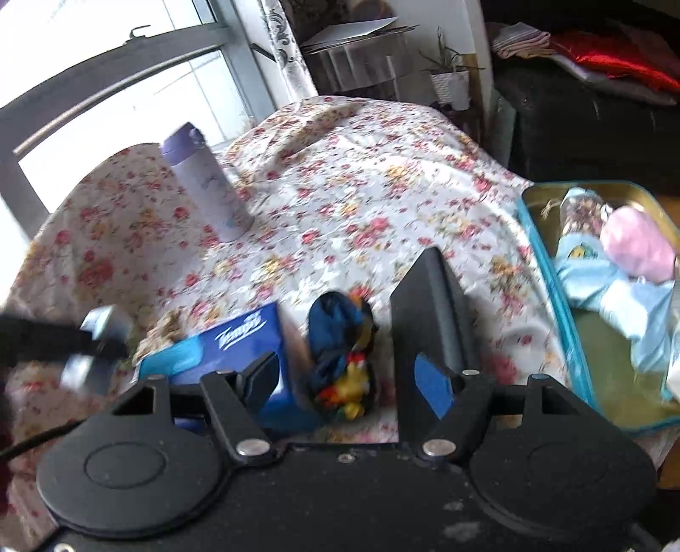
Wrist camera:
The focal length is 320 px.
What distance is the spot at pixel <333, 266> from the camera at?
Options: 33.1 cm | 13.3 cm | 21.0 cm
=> 33.1 cm
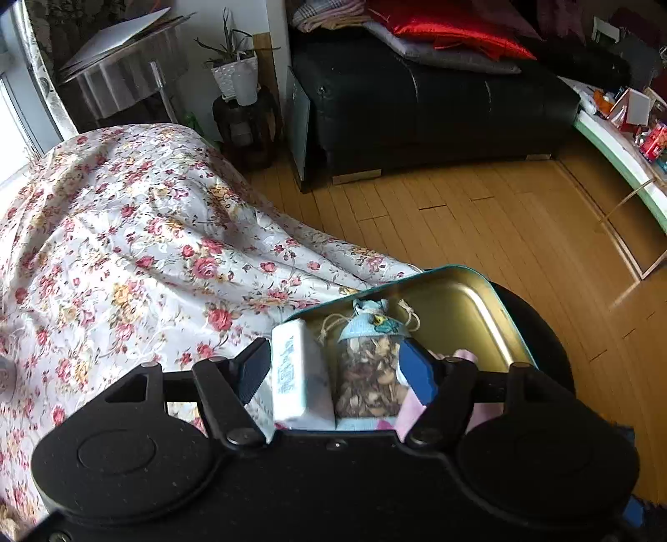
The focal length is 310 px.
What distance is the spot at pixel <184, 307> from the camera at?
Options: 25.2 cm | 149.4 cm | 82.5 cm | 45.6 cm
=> 25.2 cm
